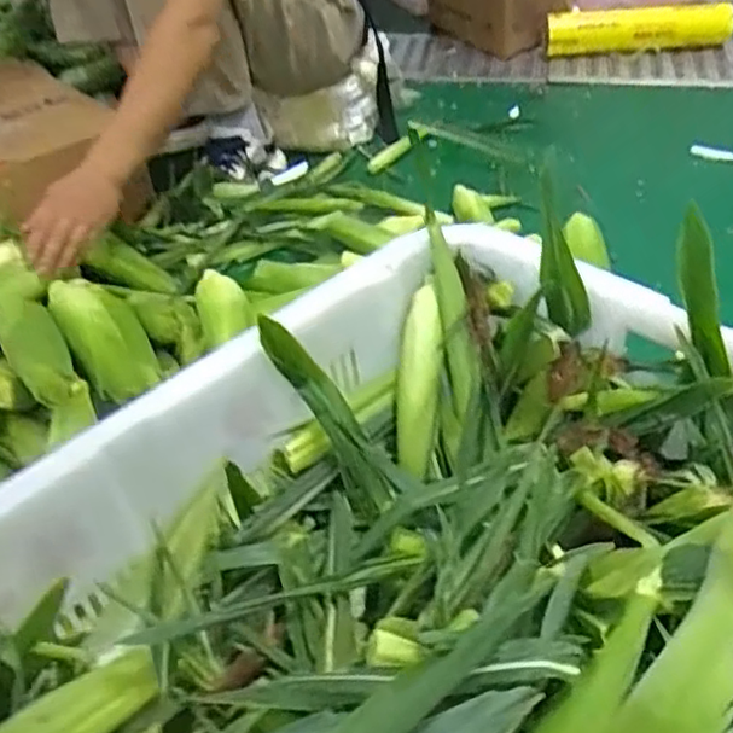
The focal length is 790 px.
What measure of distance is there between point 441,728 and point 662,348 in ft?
1.191

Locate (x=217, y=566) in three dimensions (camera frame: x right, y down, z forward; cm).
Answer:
(-10.4, 14.1, 55.8)

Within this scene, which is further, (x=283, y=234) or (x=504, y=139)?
(x=504, y=139)

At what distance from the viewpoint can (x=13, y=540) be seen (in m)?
0.477

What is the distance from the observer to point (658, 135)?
1.555 metres

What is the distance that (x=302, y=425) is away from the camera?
62.3 centimetres

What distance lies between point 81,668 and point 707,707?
35.9 centimetres

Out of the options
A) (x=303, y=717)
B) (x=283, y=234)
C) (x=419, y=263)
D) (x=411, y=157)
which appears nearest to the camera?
(x=303, y=717)

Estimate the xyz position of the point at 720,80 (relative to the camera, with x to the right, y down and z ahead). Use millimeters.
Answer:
(786, -636, 1745)

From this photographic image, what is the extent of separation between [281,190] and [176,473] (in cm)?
88.7

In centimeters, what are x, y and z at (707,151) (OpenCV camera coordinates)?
(65.1, -41.1, 149.9)

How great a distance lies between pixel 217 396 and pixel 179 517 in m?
0.093

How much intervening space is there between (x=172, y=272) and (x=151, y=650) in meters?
0.860

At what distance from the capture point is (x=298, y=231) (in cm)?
129.8

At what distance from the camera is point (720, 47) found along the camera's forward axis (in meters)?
1.808

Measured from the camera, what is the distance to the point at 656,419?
0.555 m

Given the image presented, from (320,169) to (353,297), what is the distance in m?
0.939

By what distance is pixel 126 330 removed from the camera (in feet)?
2.890

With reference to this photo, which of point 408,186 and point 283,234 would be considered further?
point 408,186

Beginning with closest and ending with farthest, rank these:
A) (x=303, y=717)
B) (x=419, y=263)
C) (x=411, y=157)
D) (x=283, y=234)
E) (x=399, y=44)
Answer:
1. (x=303, y=717)
2. (x=419, y=263)
3. (x=283, y=234)
4. (x=411, y=157)
5. (x=399, y=44)

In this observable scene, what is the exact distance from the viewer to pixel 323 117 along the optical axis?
1.471m

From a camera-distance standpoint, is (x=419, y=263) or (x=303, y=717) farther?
(x=419, y=263)

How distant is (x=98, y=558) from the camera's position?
0.534 metres
